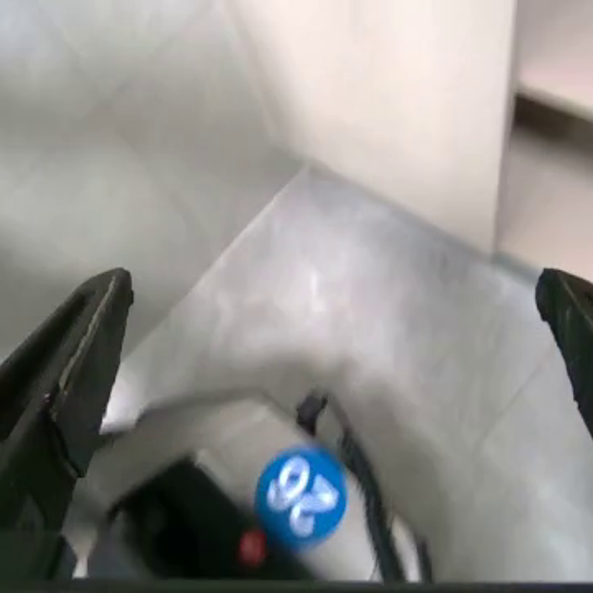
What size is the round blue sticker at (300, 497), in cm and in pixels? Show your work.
Real span ≈ 10.0 cm
Edge pixels: (267, 531), (337, 461)
Span in pixels = √((337 − 267)² + (531 − 461)²) = 99 px
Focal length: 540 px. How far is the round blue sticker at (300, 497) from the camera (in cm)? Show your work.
Depth = focal length × real span / span in pixels = 540 × 10.0 / 99 = 54.5 cm
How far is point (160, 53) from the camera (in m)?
0.701
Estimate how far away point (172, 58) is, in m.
0.718
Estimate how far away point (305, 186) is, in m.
1.021
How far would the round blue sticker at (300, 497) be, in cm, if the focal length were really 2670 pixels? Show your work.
Depth = focal length × real span / span in pixels = 2670 × 10.0 / 99 = 269.7 cm
